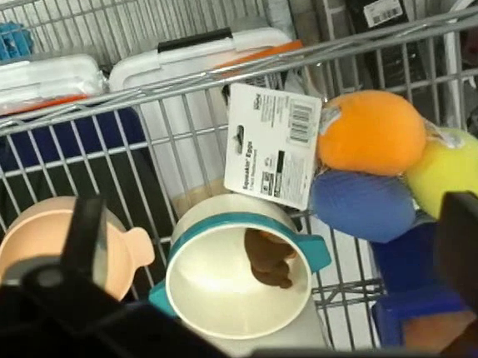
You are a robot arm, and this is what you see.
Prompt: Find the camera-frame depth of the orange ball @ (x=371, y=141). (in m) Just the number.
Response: 0.458

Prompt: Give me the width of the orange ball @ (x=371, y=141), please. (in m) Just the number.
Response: 0.077

